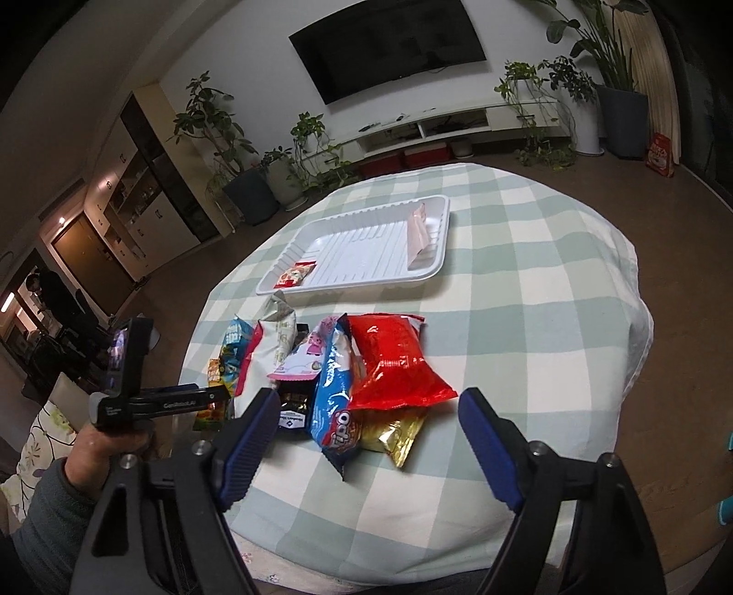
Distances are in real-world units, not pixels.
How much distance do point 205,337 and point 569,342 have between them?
1.692 ft

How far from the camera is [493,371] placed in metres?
0.21

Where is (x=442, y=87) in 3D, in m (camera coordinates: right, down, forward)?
(0.584, -1.781, 1.596)

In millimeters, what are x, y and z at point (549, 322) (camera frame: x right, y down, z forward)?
(159, 6, 209)

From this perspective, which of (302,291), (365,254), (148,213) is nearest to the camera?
(302,291)

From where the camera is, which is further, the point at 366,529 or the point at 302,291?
the point at 302,291

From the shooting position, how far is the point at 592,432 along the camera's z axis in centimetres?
13.7

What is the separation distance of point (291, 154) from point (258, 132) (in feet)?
1.43

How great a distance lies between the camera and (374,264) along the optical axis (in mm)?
378

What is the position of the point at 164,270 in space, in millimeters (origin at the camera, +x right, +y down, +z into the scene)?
(-2937, -658, 3263)

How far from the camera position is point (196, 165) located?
2.28 meters

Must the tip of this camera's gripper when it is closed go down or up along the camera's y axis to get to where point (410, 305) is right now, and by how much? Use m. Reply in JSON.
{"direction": "up", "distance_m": 0.047}

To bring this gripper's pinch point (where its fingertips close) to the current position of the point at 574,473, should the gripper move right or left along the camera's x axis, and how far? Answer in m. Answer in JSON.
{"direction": "right", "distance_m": 0.056}

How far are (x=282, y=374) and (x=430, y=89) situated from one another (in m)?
2.37

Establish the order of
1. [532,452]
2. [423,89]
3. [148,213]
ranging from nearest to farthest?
[532,452] < [423,89] < [148,213]

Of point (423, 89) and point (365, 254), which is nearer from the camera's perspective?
point (365, 254)

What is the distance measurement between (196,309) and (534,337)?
2141 millimetres

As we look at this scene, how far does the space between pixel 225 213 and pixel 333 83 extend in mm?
1785

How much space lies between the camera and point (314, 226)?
0.51 meters

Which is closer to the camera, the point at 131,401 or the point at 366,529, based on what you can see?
the point at 366,529

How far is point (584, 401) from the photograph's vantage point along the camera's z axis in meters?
0.15

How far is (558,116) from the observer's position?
1.25 meters

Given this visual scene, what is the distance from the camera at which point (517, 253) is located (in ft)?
0.93

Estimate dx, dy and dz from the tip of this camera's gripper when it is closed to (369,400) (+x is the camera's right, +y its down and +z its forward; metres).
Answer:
(0.000, 0.021, 0.056)

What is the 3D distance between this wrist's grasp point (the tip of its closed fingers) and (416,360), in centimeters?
7.1

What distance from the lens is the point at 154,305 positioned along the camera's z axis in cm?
246.7

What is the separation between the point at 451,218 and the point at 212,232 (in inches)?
126.16
